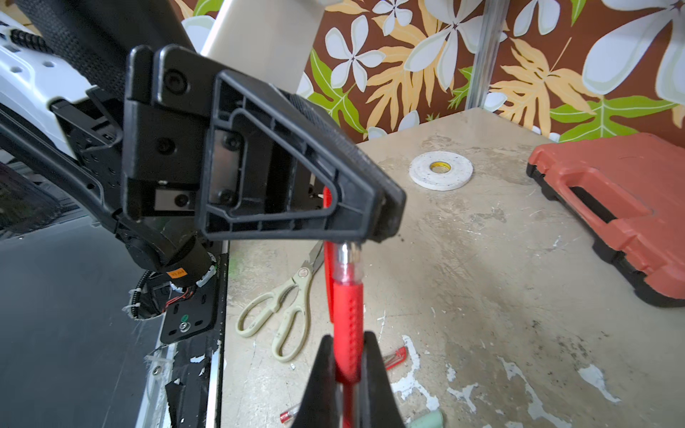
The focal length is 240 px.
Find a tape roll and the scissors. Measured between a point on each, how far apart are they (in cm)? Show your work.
Tape roll: pixel (439, 170), depth ≈ 50.4 cm
Scissors: pixel (300, 280), depth ≈ 35.8 cm
Gap in the image plane ≈ 31.7 cm
Depth gap = 50.4 − 35.8 = 14.6 cm
Total distance = √(gap in the image plane² + depth gap²) = √(31.7² + 14.6²) = 34.9 cm
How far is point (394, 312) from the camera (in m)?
0.32
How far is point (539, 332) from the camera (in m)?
0.27
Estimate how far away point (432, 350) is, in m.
0.28
